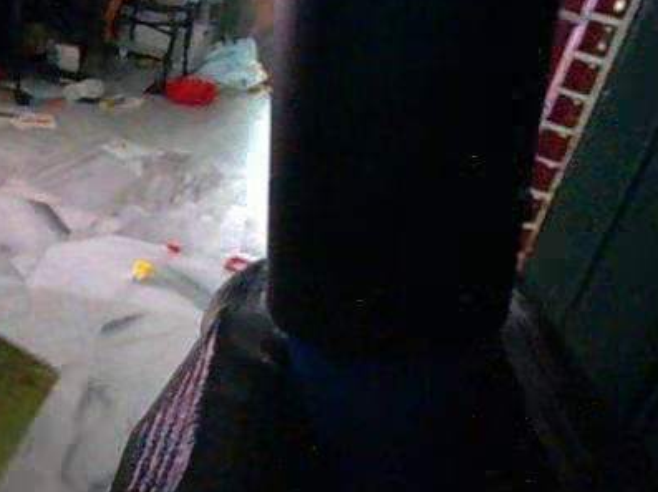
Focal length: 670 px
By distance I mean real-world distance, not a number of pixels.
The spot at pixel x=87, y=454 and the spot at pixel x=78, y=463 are 0.8 inches apart.
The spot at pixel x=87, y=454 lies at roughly 40.8 inches from the camera.
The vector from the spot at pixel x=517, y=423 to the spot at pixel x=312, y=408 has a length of 0.8 inches.
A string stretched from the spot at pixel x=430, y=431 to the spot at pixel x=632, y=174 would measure 13.2 inches.
